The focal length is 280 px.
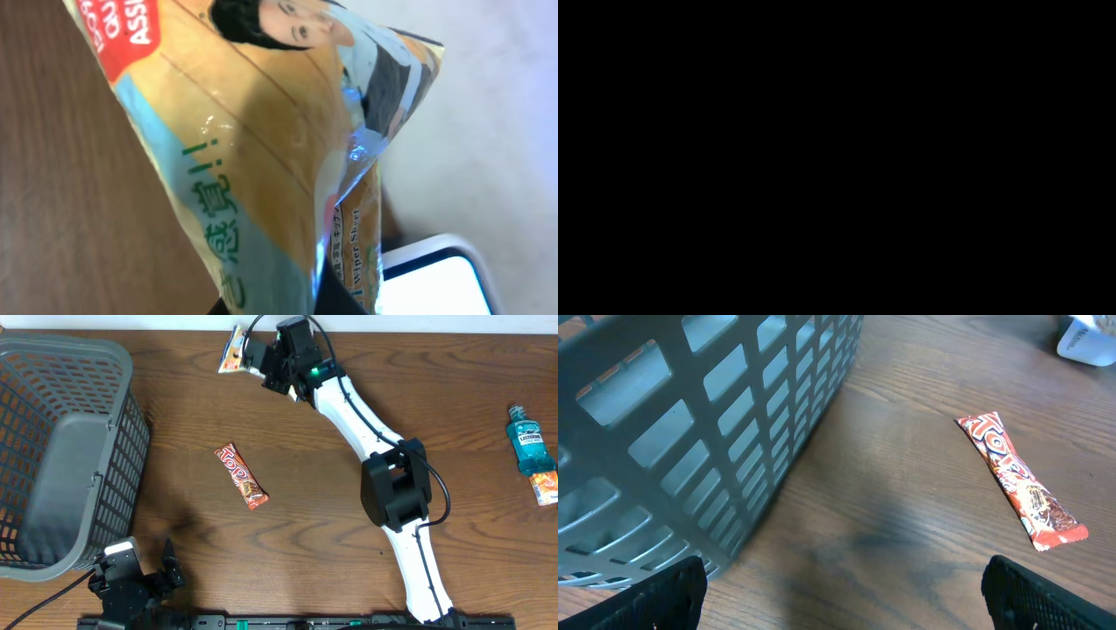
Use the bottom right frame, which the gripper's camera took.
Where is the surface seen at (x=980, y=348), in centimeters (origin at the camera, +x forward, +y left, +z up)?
(45.4, -22.8, 20.1)

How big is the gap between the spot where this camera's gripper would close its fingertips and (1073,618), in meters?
0.062

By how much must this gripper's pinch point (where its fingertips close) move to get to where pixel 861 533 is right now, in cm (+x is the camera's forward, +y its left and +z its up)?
(18.3, -2.2, -2.5)

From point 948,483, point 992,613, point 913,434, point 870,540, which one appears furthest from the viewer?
point 913,434

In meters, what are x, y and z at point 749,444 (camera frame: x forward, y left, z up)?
(0.181, 0.057, 0.018)

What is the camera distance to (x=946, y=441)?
345 millimetres

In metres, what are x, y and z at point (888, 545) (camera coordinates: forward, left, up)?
(0.273, -0.048, -0.070)

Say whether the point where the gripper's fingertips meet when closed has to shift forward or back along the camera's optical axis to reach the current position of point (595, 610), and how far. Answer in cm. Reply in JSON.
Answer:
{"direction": "back", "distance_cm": 3.4}

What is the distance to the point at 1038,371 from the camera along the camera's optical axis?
430mm

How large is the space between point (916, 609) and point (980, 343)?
0.427 meters

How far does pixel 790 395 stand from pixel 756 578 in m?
0.160

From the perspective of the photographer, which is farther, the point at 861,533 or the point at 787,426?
the point at 861,533

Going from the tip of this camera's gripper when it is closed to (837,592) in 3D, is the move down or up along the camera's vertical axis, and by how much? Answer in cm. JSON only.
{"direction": "down", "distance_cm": 7.1}

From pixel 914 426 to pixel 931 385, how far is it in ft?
0.280

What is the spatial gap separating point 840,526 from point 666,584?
21.0cm

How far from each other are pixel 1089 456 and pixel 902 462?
0.774ft

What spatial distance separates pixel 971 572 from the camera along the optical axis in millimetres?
263

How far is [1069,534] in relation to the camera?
10.79 inches

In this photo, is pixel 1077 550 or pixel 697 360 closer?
pixel 697 360

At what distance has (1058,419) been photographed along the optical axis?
377 millimetres

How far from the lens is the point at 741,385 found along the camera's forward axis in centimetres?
14.2

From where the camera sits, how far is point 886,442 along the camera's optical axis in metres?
0.339

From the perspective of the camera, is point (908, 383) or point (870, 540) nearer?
point (870, 540)

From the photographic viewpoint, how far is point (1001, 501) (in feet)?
1.003

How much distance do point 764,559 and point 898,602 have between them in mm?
126

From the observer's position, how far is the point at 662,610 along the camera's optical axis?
0.250ft

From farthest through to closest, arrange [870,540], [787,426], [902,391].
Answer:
[902,391] > [870,540] > [787,426]
